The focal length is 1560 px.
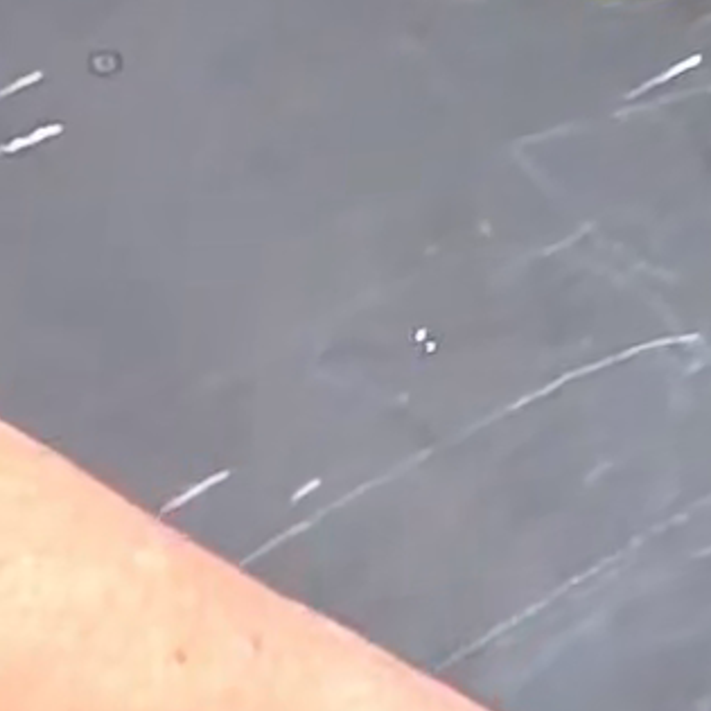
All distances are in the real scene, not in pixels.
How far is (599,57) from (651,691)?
275 mm

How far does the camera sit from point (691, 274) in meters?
0.545

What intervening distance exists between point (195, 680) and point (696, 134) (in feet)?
1.313

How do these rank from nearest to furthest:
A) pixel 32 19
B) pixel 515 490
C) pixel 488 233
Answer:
pixel 515 490 < pixel 488 233 < pixel 32 19

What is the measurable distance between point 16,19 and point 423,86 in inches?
6.70

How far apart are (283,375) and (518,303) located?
3.35 inches

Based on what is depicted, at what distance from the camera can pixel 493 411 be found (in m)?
0.507

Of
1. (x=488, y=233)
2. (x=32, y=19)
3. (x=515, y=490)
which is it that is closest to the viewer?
(x=515, y=490)

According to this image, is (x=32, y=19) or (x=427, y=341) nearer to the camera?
(x=427, y=341)

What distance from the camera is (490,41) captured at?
2.065 feet

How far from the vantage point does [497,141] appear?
59.4 centimetres

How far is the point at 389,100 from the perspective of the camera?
24.31 inches

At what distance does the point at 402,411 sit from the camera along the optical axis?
0.515 metres

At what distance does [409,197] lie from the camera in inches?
22.78

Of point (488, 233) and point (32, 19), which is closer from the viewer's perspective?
point (488, 233)

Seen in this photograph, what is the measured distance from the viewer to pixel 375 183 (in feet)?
1.947

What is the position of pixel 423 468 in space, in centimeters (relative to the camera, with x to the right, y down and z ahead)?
(2.1, 3.5, 49.0)

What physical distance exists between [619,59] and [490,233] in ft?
0.352

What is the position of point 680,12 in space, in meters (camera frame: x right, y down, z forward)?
(0.133, -0.141, 0.627)

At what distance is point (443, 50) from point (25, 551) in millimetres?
435

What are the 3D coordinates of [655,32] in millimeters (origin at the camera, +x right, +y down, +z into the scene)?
(122, -131, 621)

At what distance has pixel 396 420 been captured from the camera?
1.677 feet
